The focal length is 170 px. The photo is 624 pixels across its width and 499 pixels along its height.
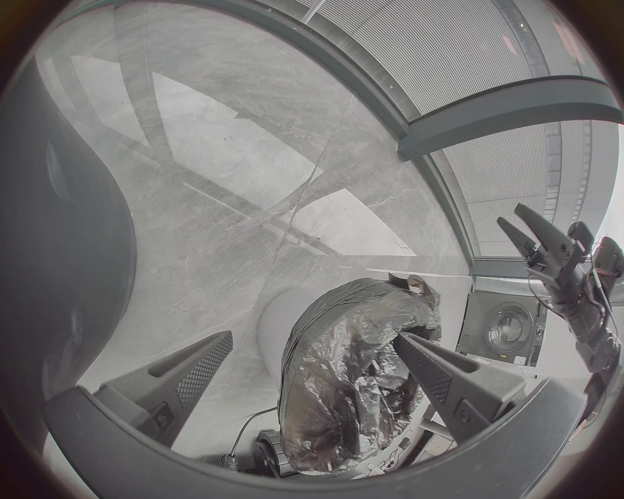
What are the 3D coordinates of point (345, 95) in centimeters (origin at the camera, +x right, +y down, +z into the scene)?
(11.2, -51.7, 44.3)

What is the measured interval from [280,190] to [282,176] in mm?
31

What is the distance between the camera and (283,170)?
1.103 ft

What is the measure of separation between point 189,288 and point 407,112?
0.951m

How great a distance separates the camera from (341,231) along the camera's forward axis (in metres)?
0.414

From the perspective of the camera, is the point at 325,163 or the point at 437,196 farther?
the point at 437,196

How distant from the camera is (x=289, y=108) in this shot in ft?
1.116

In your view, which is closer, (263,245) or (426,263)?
(263,245)

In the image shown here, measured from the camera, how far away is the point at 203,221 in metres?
0.259

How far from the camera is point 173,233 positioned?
0.233 metres

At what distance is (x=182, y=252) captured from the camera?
24.1 centimetres

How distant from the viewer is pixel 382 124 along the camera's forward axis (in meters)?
0.539

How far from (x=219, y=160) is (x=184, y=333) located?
1.041ft

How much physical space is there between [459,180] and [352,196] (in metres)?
0.816

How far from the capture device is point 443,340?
0.933m

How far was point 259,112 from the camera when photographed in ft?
0.993

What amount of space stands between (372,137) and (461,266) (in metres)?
1.259

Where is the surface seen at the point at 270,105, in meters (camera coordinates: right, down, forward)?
(-0.095, -0.334, 0.316)

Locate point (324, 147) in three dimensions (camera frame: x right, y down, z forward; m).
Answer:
(0.032, -0.259, 0.392)

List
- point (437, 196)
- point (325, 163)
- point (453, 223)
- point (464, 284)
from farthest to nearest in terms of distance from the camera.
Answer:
1. point (464, 284)
2. point (453, 223)
3. point (437, 196)
4. point (325, 163)

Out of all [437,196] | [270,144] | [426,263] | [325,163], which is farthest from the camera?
[437,196]

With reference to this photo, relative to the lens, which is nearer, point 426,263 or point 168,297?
point 168,297

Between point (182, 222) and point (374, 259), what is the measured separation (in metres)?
0.468
